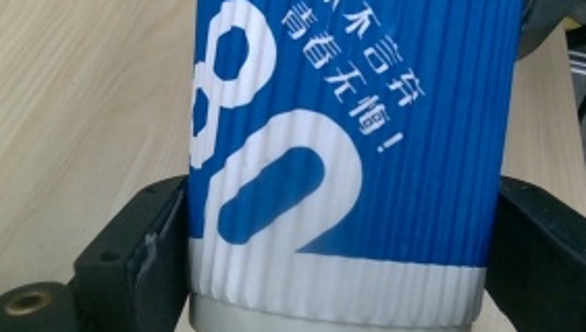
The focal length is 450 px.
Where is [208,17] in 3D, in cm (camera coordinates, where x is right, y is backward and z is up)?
(-1.4, -7.3, 2.4)

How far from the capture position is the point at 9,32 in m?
0.256

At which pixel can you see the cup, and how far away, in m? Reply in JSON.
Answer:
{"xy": [341, 135], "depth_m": 0.064}

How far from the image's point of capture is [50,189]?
0.207 meters

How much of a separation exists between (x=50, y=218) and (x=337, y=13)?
0.603 feet

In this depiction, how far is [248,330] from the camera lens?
68 millimetres

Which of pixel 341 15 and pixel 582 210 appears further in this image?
pixel 582 210

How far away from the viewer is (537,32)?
10.3 cm

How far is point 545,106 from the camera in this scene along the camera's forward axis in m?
0.264

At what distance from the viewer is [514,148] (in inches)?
9.67

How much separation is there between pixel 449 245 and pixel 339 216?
18mm

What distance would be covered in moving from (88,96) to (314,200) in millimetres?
210

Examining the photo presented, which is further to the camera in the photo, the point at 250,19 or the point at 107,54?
the point at 107,54

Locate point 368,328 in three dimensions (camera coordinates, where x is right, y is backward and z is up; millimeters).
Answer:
(11, -64, -23)

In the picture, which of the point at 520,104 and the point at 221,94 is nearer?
the point at 221,94

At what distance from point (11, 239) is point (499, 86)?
0.662ft

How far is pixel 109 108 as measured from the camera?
235 mm

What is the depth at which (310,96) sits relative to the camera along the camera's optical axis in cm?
6.4
